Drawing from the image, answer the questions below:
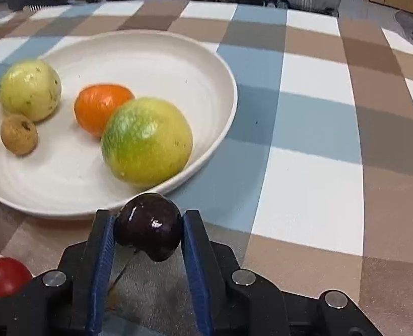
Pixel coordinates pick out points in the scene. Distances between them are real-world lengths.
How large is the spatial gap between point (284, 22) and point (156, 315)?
35.6cm

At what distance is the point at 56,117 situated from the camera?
24.2 cm

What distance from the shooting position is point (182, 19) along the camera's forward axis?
1.220 feet

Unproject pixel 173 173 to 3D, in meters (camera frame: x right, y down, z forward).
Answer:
(-0.018, 0.003, 0.173)

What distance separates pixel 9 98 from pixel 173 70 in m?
0.147

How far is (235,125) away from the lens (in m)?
0.236

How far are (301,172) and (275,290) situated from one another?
0.137 metres

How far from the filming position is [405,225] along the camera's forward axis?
0.174 metres

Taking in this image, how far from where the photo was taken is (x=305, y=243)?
0.563ft

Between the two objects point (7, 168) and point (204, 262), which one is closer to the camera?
point (204, 262)

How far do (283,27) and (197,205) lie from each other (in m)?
0.270

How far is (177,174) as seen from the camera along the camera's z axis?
6.57 inches

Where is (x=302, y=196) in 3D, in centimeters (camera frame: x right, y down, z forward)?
(6.2, 1.9, 19.2)

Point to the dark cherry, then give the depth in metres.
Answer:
[148, 232], 0.115 metres

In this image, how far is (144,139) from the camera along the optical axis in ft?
0.525

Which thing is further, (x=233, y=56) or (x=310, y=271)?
(x=233, y=56)

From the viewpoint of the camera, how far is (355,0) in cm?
171.8

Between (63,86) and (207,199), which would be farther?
(63,86)
